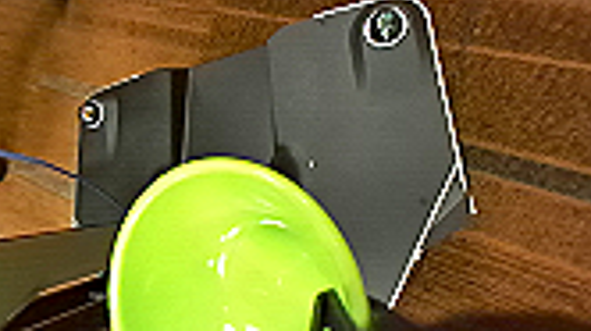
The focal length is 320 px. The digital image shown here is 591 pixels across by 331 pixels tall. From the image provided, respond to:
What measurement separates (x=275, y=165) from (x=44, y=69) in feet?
3.818

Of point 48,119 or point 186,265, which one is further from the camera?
point 48,119

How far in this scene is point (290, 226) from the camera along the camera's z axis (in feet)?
0.479

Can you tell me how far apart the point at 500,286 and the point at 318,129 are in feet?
1.543

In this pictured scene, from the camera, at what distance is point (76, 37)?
3.588ft

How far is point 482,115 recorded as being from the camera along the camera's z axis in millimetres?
633

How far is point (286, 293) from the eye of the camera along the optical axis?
0.154 meters

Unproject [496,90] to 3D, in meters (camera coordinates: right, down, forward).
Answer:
(0.388, -0.145, 0.621)

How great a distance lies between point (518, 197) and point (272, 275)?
60.1 centimetres

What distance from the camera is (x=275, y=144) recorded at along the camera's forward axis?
1.560ft

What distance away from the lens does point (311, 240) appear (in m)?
0.134

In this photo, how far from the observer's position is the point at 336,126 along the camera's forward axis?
1.419 ft

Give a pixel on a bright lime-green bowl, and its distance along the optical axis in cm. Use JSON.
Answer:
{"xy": [233, 250], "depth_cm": 16.3}

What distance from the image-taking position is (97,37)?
1058 mm

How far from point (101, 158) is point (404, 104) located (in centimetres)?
56.5

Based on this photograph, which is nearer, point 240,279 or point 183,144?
point 240,279

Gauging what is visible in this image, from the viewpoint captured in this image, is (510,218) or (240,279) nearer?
(240,279)

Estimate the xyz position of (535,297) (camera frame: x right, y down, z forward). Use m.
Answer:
(0.432, 0.237, 0.579)
